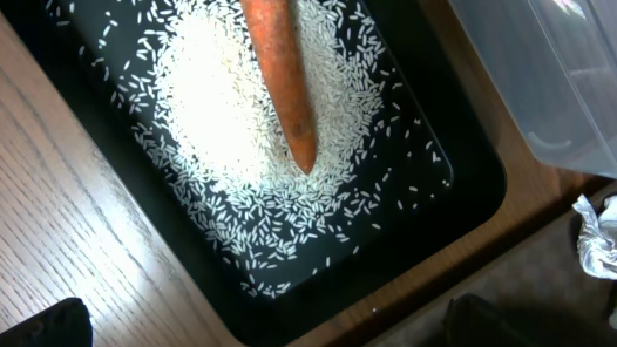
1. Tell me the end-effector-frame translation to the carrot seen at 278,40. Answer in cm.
Right 0.7 cm, up 5.0 cm and forward 15.6 cm.
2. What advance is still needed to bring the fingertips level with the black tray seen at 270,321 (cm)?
11.4 cm.
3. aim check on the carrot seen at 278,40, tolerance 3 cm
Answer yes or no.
No.
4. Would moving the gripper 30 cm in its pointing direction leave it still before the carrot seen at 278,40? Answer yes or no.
No.
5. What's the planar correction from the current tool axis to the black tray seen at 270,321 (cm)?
Right 0.3 cm and down 12.1 cm.
